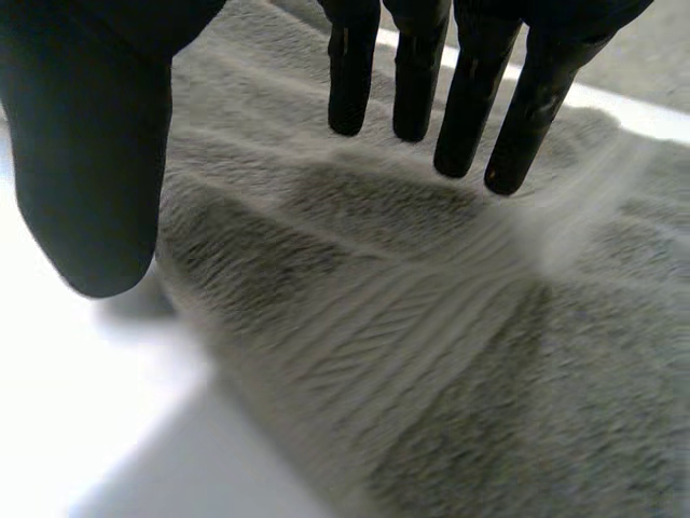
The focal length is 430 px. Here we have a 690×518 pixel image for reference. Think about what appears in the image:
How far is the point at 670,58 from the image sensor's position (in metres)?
0.523

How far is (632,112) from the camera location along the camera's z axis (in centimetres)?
46.5

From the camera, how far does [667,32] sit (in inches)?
20.22

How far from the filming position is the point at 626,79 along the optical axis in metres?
0.552
